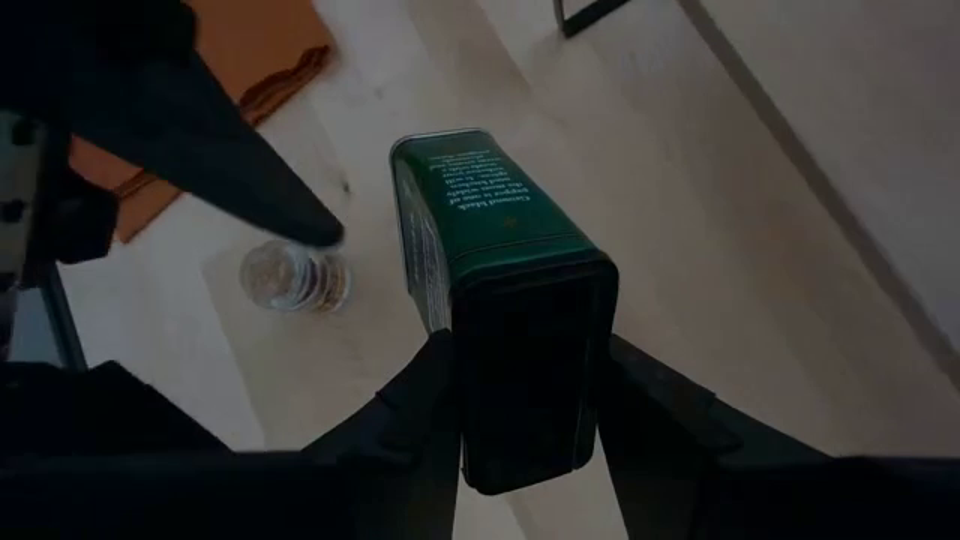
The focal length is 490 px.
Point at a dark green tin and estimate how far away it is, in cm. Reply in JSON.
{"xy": [512, 276], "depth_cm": 8.3}
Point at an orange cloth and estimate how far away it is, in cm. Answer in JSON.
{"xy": [264, 42], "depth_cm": 33.6}
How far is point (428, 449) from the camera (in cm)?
6.2
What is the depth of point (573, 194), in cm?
28.3
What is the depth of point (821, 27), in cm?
12.4
